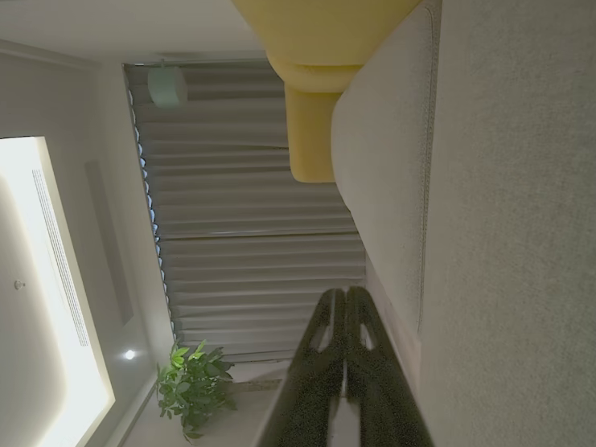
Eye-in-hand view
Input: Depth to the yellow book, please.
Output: I don't see the yellow book anywhere in the frame.
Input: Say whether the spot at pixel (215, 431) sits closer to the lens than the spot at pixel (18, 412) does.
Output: no
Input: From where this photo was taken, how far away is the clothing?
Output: No clothing in view, so I can't say.
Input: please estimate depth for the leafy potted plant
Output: 10.9 feet
